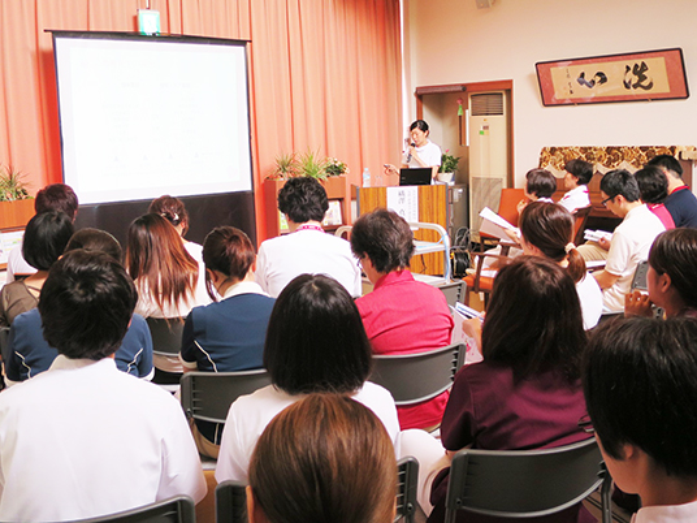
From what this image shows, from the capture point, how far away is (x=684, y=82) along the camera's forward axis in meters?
5.91

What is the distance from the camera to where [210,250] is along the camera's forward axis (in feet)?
7.90

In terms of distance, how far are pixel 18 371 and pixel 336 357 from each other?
1210 mm

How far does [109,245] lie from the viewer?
8.48 feet

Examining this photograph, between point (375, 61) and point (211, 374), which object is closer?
point (211, 374)

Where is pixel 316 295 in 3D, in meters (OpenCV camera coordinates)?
(-0.07, 0.07, 1.48)

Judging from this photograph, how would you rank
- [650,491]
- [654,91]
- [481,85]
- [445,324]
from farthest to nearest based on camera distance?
[481,85], [654,91], [445,324], [650,491]

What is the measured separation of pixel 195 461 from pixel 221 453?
57mm

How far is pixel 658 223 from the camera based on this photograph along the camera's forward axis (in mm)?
3559

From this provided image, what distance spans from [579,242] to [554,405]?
4492 mm

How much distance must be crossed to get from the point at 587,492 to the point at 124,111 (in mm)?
5061

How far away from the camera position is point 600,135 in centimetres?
661

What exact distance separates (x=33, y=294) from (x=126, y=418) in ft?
5.01

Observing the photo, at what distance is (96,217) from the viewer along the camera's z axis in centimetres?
556

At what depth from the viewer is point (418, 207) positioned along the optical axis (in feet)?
20.3

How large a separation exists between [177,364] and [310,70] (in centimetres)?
507

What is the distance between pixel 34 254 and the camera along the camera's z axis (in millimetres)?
2645

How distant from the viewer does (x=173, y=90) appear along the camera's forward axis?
5.98 metres

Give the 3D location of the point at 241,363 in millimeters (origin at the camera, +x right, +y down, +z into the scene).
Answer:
(-336, 320, 2168)

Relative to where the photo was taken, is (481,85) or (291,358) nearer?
(291,358)

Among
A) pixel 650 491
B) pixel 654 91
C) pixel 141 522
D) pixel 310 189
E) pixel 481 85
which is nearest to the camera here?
pixel 650 491

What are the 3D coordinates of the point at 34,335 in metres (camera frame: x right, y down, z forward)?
(-0.95, 0.22, 2.10)

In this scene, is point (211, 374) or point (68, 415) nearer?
point (68, 415)
